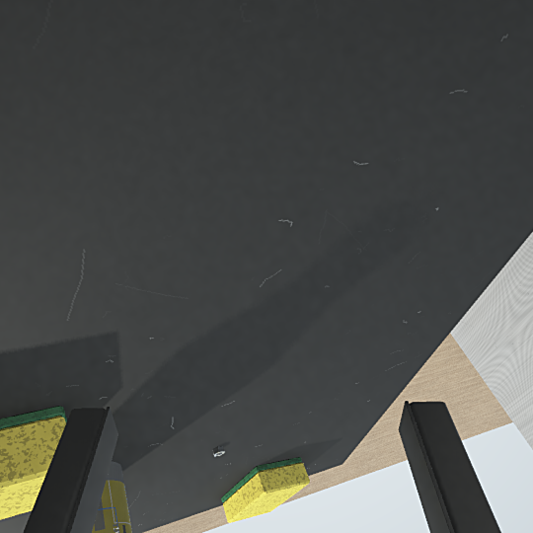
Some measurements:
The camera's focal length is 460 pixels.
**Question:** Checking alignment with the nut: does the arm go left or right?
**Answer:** left

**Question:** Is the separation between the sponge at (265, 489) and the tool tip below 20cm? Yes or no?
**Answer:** no

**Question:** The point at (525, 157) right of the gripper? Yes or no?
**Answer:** yes

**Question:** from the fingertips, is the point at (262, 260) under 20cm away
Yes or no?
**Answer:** yes

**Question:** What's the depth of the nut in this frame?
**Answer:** ~42cm

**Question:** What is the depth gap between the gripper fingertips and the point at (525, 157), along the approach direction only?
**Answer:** ~15cm

